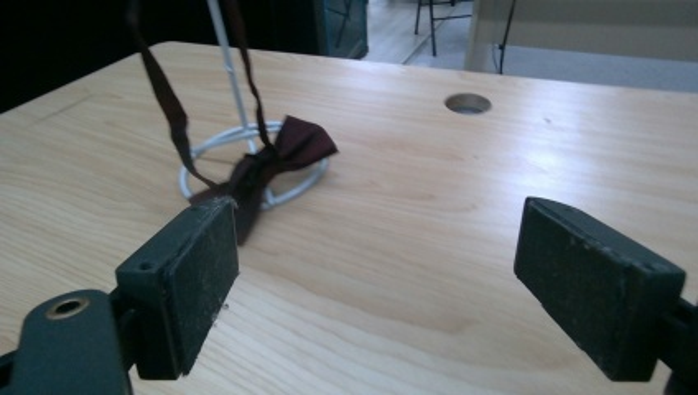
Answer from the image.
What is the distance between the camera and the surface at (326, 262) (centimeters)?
24.2 centimeters
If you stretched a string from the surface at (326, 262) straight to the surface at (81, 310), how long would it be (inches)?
7.4 inches
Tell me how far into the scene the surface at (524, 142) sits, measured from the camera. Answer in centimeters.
32.6 centimeters
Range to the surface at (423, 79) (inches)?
17.2 inches
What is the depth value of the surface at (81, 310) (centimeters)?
5.8 centimeters
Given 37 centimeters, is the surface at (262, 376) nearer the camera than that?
yes
